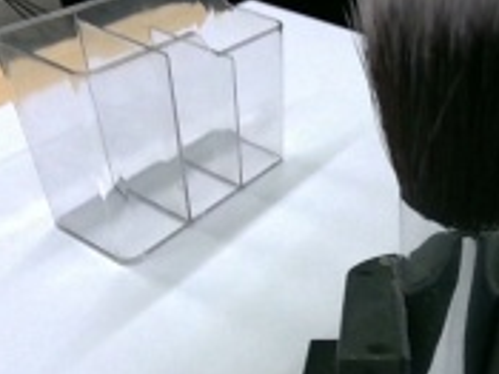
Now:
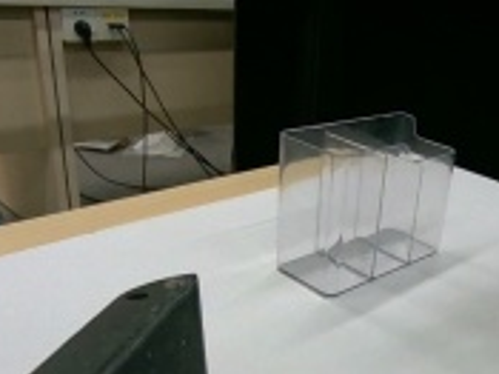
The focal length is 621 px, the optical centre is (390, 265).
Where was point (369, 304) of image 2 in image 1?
[185, 265]
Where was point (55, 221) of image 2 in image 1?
out of view
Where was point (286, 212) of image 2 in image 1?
[37, 155]
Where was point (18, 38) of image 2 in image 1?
out of view
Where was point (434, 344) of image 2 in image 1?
[275, 318]
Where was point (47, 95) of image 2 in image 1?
out of view
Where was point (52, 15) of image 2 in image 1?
out of view
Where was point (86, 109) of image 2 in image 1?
out of view
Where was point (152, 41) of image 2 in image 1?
out of view
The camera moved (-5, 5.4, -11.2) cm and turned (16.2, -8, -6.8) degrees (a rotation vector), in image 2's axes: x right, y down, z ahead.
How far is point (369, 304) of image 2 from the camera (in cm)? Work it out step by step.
Same point in image 1: (185, 265)
Lens distortion: small
Without the rotation = (185, 265) rotated by (-16.2, 8, 6.8) degrees = (263, 422)
Shift in y = 422 − 304 = 118 px
Pixels from centre = 422 − 265 = 157 px
Depth = (focal length × move down − pixels from centre × move ahead) ÷ shift = (621 × 5.4 − 157 × (-11.2)) ÷ 118 = (3353.4 − (-1758.4)) ÷ 118 = 5111.8 ÷ 118 = 43.3 cm
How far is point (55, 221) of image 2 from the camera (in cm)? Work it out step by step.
Same point in image 1: out of view, so can't triangulate
Depth ≈ 52.5 cm
